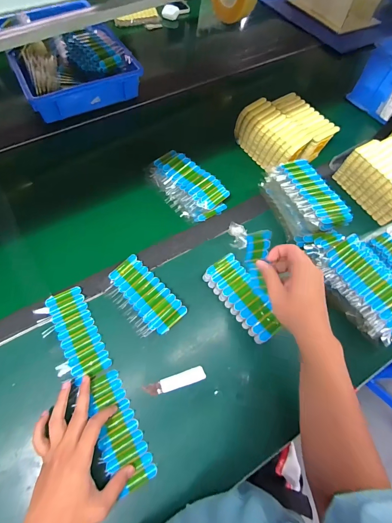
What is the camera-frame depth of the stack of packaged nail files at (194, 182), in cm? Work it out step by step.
Edge pixels: (162, 155), (218, 214)
Physical span parallel to the image plane ≈ 17.8 cm
Span in pixels = sqrt((218 - 162)^2 + (214 - 155)^2) = 81 px
Focal length ≈ 280 px
Depth = focal length * physical span / span in pixels = 280 * 17.8 / 81 = 61.5 cm
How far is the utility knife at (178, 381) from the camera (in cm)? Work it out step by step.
Edge pixels: (146, 392), (204, 371)
Physical span parallel to the image plane ≈ 10.0 cm
Span in pixels = sqrt((204 - 146)^2 + (392 - 371)^2) = 62 px
Depth = focal length * physical span / span in pixels = 280 * 10.0 / 62 = 45.2 cm
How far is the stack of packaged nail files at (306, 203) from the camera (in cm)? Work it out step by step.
Edge pixels: (286, 162), (326, 231)
Physical span parallel to the image plane ≈ 16.4 cm
Span in pixels = sqrt((326 - 286)^2 + (231 - 162)^2) = 80 px
Depth = focal length * physical span / span in pixels = 280 * 16.4 / 80 = 57.4 cm
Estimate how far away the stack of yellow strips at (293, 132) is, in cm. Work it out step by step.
Edge pixels: (248, 105), (313, 160)
Physical span parallel to the image plane ≈ 20.5 cm
Span in pixels = sqrt((313 - 248)^2 + (160 - 105)^2) = 85 px
Depth = focal length * physical span / span in pixels = 280 * 20.5 / 85 = 67.5 cm
